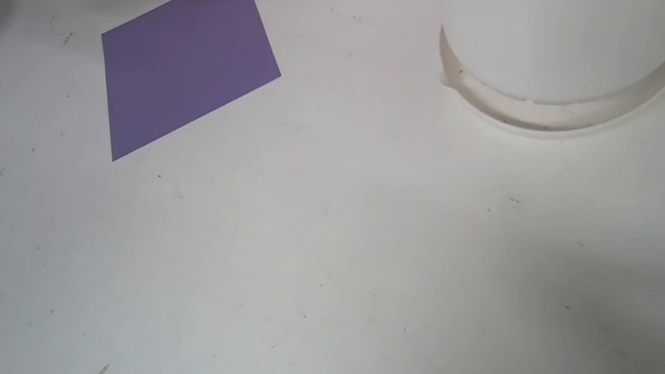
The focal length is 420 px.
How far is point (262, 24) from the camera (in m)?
0.294
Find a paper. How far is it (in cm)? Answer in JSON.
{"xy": [189, 56], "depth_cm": 29.5}
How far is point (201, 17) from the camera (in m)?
0.311
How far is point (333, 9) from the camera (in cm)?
28.5
